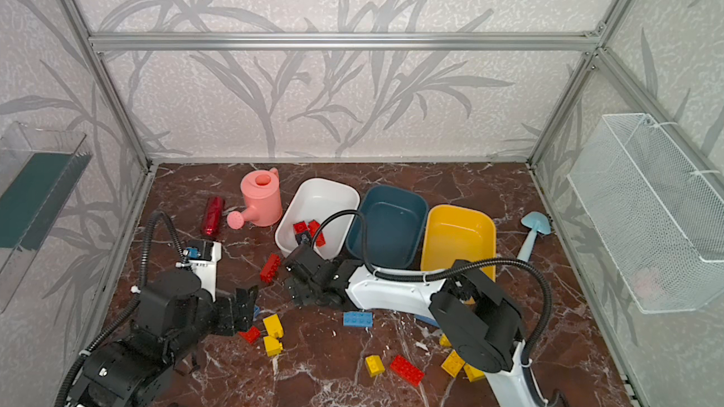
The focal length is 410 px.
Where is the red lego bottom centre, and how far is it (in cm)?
(402, 367), 83.2 cm
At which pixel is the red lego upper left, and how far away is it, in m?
(267, 274), 0.965 m
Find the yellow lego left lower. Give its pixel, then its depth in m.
(273, 348), 0.860 m
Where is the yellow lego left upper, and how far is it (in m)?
(274, 328), 0.876 m
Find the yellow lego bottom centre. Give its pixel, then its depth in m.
(375, 367), 0.829 m
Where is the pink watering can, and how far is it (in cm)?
(260, 189), 101.6 cm
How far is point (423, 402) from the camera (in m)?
0.809
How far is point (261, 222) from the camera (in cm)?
107.4
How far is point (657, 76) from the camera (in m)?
0.831
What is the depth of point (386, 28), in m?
0.961
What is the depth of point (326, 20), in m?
0.944
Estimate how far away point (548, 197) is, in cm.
119.8
